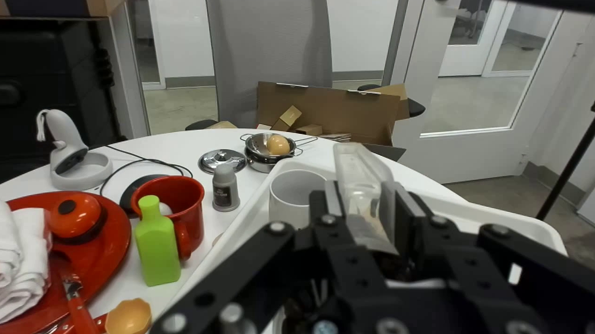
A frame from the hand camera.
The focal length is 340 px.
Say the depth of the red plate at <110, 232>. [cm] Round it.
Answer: It's roughly 49 cm from the lens.
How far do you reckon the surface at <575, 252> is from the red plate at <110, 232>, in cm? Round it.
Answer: My estimate is 237 cm.
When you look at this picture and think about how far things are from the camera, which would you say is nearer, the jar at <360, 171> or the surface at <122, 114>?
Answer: It's the jar at <360, 171>.
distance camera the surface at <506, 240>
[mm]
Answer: Roughly 114 mm.
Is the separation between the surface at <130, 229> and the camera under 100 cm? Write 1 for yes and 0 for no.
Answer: 1
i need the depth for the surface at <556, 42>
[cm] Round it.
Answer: 201 cm from the camera.
